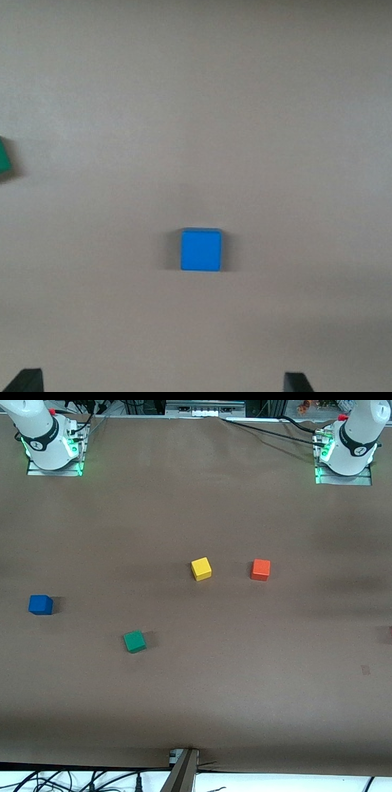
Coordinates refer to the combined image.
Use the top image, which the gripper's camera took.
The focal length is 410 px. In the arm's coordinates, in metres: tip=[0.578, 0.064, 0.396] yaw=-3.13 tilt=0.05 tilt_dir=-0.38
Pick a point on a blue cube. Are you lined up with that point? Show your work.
Blue cube: pixel (202, 248)
Where the gripper would land: (197, 254)
Error right in the image: about 0.006 m
Error up in the image: about 0.007 m
Image right, in the arm's axes = (cos(yaw), sin(yaw)) = (cos(-3.13), sin(-3.13)) = (-1.000, -0.012)
Image up, in the arm's axes = (-sin(yaw), cos(yaw)) = (0.012, -1.000)
Move = error right * image right + error up * image up = 0.006 * (-1.000, -0.012) + 0.007 * (0.012, -1.000) = (-0.006, -0.007) m
Target = tip + move = (0.578, 0.064) + (-0.006, -0.007) = (0.572, 0.057) m
Length of the move = sqrt((-0.006)^2 + (-0.007)^2) = 0.009 m
Lined up (within 0.02 m)? 0.009 < 0.02, so yes
